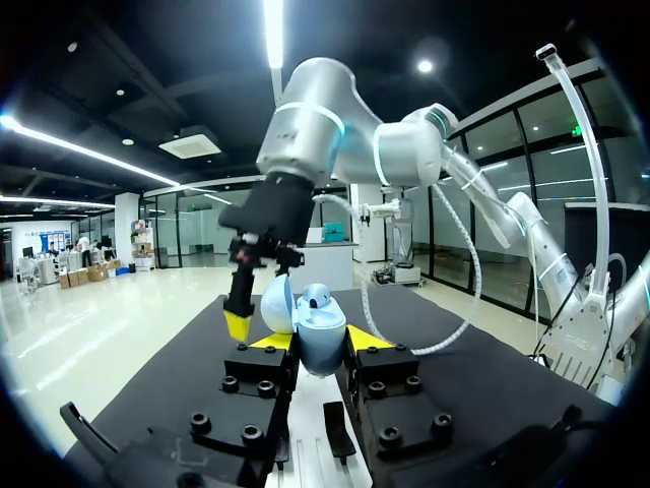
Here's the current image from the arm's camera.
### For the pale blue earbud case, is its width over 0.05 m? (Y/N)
N

